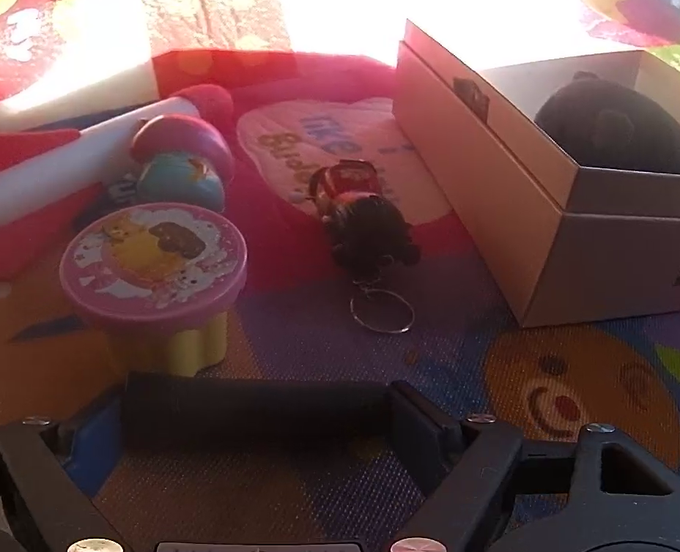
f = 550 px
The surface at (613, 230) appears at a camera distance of 17.6 cm.
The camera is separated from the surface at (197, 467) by 14.5 cm.
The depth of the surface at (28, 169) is 20.4 cm.
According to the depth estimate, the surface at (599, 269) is 18.7 cm from the camera.
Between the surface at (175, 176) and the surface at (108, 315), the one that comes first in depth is the surface at (108, 315).
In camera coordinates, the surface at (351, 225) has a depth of 20.5 cm.
